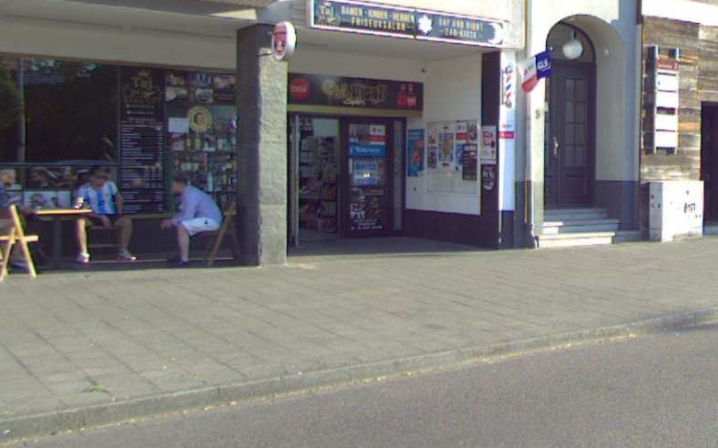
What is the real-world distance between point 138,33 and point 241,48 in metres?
2.12

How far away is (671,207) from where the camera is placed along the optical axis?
15.6 metres

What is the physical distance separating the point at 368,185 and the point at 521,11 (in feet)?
14.3

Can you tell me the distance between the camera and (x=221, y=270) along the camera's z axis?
12.1 metres

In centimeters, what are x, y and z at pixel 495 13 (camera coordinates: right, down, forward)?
(211, -314, 1387)

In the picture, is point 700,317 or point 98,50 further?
point 98,50

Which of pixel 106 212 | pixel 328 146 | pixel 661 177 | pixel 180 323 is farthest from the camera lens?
pixel 328 146

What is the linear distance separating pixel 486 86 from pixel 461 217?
222cm

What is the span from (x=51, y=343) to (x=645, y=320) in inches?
205

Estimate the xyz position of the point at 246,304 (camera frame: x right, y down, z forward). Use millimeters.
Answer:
(-1051, 757, 9499)

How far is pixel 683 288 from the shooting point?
33.0 feet

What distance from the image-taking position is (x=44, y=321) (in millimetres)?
8868

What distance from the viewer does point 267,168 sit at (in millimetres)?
12556

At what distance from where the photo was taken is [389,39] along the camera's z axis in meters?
14.1

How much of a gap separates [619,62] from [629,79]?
1.14 ft

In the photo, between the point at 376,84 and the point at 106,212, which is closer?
the point at 106,212

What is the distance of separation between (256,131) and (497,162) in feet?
13.2

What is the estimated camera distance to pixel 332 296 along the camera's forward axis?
996 centimetres

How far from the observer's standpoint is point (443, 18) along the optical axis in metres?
13.3

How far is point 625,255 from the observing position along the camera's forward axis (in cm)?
1324

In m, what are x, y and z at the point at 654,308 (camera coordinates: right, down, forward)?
(2.98, 0.85, 8.96)

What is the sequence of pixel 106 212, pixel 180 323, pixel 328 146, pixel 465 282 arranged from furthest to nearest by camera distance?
pixel 328 146 > pixel 106 212 > pixel 465 282 > pixel 180 323

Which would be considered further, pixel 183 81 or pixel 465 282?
pixel 183 81
